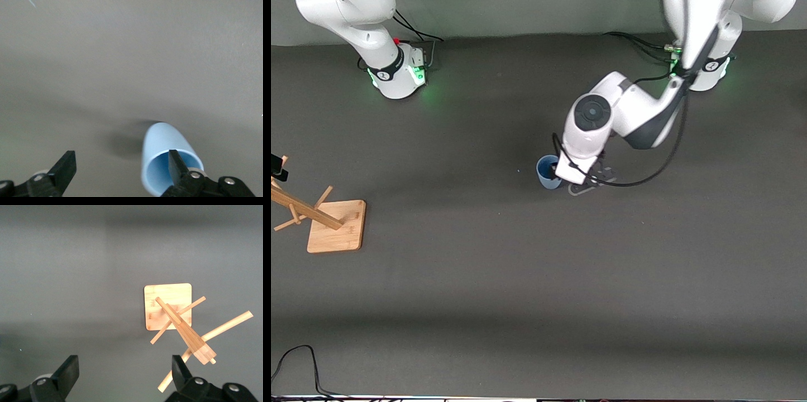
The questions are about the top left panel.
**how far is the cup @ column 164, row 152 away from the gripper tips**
approximately 0.058m

